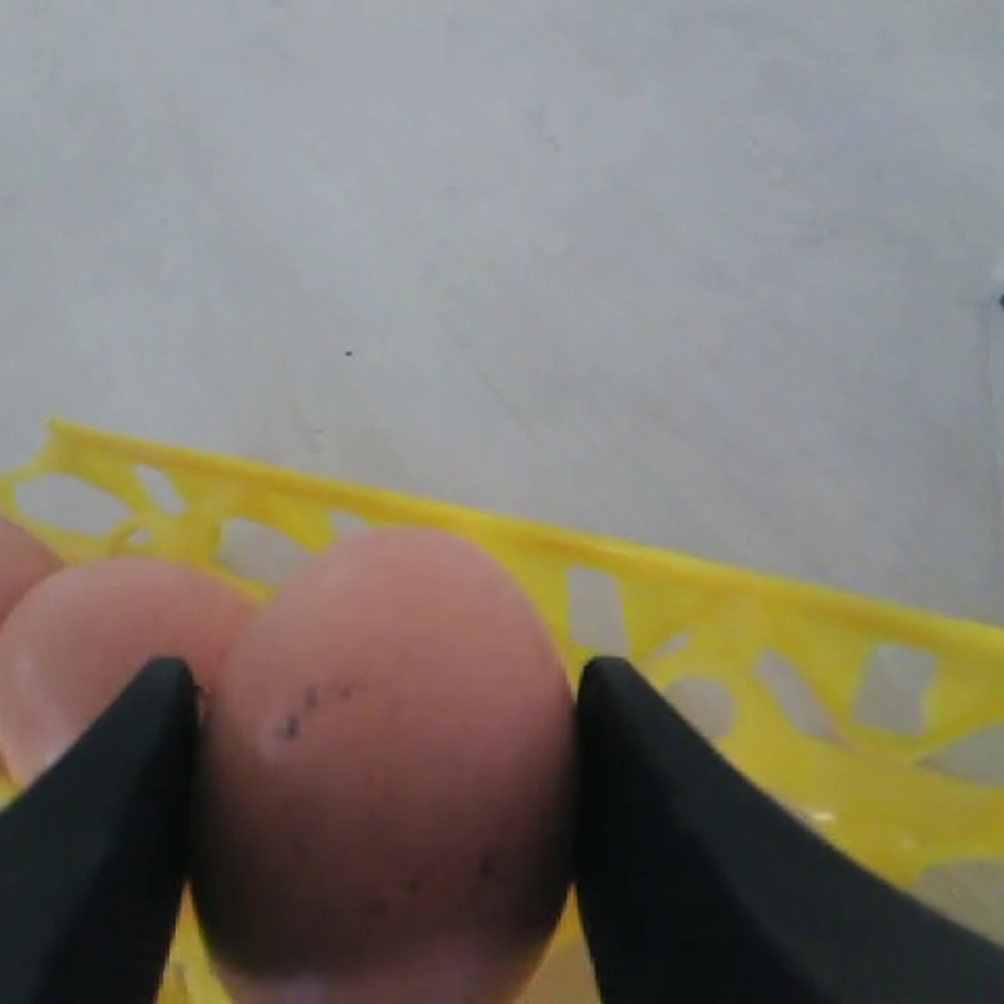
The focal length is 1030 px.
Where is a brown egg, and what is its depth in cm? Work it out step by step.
Location: (385, 785)
Opposite edges: (201, 766), (574, 766)
Span in the image = 574 - 201 = 373 px
True span ~ 3.7 cm
Depth = focal length * true span / span in the image = 1030 * 3.7 / 373 = 10.2 cm
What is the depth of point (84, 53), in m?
0.361
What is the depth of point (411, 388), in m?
0.242
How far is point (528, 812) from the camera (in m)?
0.098
